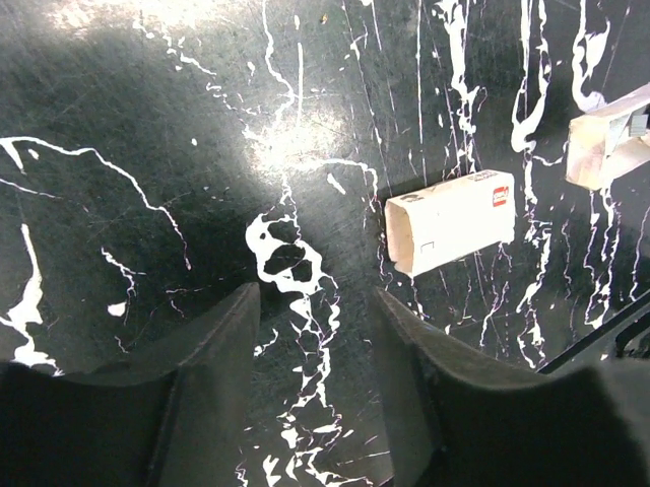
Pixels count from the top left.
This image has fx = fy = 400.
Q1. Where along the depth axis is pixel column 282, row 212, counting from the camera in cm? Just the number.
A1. 15.0

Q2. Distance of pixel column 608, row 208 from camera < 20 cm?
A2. No.

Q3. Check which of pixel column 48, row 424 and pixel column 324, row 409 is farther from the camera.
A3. pixel column 324, row 409

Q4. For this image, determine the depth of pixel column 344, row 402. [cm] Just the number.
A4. 20.5

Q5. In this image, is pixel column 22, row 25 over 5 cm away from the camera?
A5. Yes.

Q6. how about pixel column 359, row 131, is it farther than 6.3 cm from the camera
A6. Yes.

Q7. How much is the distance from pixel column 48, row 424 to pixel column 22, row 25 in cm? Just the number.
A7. 10.9

